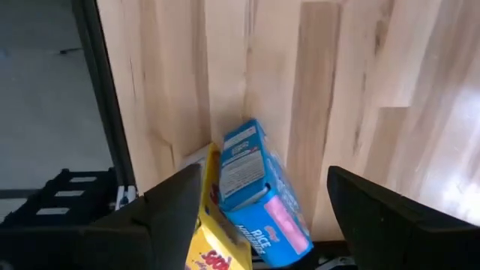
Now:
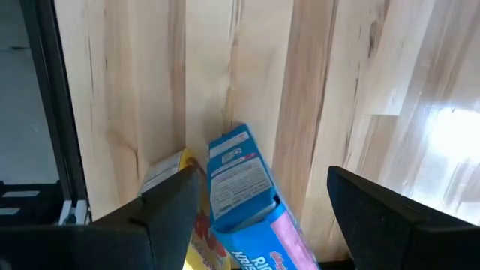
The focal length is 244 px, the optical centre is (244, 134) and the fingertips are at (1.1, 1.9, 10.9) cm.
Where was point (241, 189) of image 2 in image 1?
[242, 177]
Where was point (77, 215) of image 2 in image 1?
[129, 197]
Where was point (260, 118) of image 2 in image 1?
[275, 114]
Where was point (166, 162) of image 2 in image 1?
[195, 155]
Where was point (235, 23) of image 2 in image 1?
[248, 35]
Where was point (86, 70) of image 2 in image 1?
[129, 84]
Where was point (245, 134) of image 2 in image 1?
[253, 129]
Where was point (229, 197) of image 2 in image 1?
[233, 183]
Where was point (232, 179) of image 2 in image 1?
[237, 169]
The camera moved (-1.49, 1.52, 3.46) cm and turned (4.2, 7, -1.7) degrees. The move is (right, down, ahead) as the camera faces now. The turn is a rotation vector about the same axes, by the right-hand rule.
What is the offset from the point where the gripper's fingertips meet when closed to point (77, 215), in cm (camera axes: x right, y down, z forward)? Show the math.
Same point in image 1: (129, 197)
Lens distortion: small
Corrected for the turn = (129, 197) rotated by (-4.2, -7, 1.7) degrees = (85, 217)
Shift in x = 85 - 77 = 8 px, too small to triangulate
Depth ≈ 23.7 cm
Right of the camera ≈ -16.5 cm
Down from the camera ≈ 8.0 cm
From the fingertips = (right, down, depth) - fingertips = (-16.5, 8.0, 23.7) - (1.1, 1.9, 10.9) = (-17.6, 6.1, 12.8) cm
Between the fingers? no
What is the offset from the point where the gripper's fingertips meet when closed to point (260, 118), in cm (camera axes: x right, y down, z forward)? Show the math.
Same point in image 1: (275, 114)
Lens distortion: small
Corrected for the turn = (275, 114) rotated by (-4.2, -7, 1.7) degrees = (245, 133)
Shift in x = 245 - 260 = -15 px
Pixels from centre = 245 - 244 = 1 px
Depth = (focal length × move right - pixels from centre × move ahead) / shift = (244 × (-1.49) - 1 × 3.46) / (-15) = (-363.56 - 3.46) / (-15) = -367.02 / (-15) = 24.5 cm
Right of the camera = (x - centre x) × depth / focal length = (260 - 244) × 24.5 / 244 = 1.6 cm
Down from the camera = (y - centre y) × depth / focal length = (118 - 134) × 24.5 / 244 = -1.6 cm
From the fingertips = (right, down, depth) - fingertips = (1.6, -1.6, 24.5) - (1.1, 1.9, 10.9) = (0.5, -3.5, 13.6) cm
Between the fingers? no
